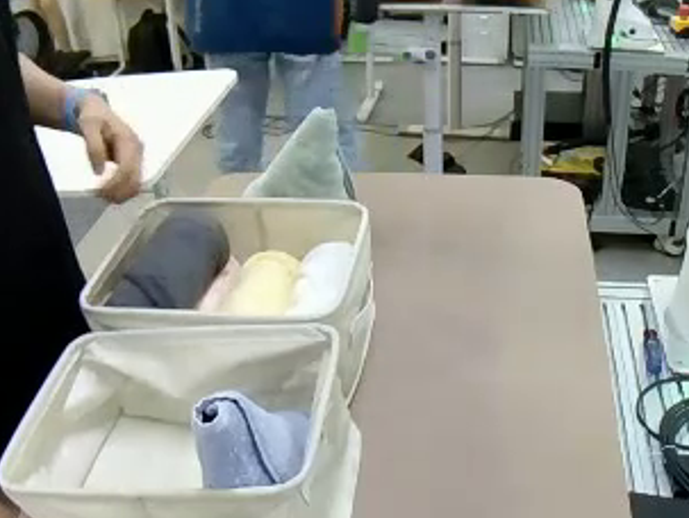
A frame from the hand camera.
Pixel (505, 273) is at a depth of 104.7 centimeters.
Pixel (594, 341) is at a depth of 91.9 centimeters.
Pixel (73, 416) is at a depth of 79.5 centimeters.
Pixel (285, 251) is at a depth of 100.3 centimeters.
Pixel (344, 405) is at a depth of 76.8 centimeters.
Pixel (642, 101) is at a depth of 272.0 centimeters.
